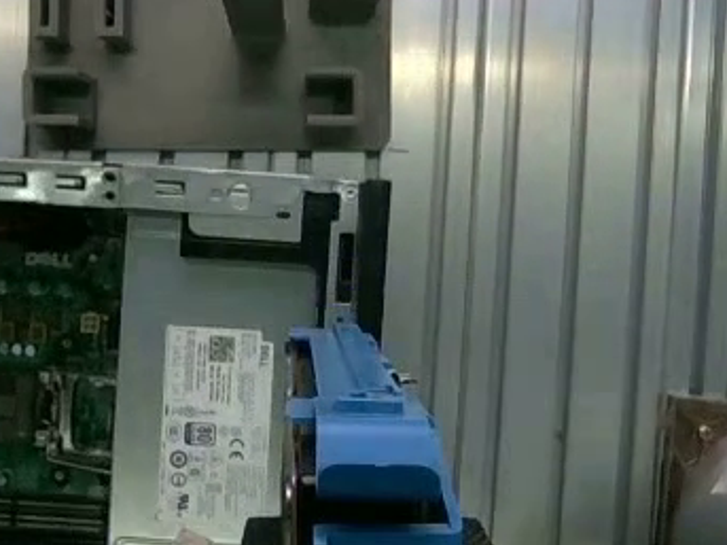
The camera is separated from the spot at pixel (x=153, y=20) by 46.9 cm.
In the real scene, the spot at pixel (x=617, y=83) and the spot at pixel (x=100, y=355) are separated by 33.7 cm, point to point.
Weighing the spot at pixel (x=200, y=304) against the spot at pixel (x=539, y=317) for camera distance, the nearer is the spot at pixel (x=200, y=304).
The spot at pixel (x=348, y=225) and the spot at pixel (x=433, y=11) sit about 22.0 cm from each other.
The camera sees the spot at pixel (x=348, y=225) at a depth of 32.2 cm.
